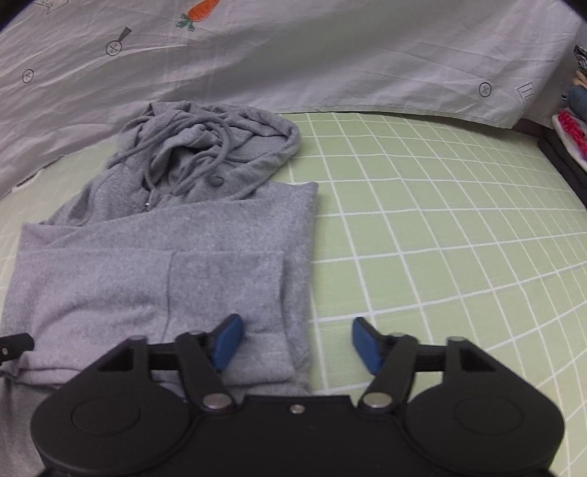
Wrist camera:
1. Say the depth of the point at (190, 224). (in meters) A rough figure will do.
0.20
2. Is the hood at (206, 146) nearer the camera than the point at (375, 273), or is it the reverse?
point at (375, 273)
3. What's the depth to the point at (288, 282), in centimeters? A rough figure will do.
17
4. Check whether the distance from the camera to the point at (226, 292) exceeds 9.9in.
no
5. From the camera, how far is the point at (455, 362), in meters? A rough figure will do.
0.07
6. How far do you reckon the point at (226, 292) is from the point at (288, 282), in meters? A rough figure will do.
0.04
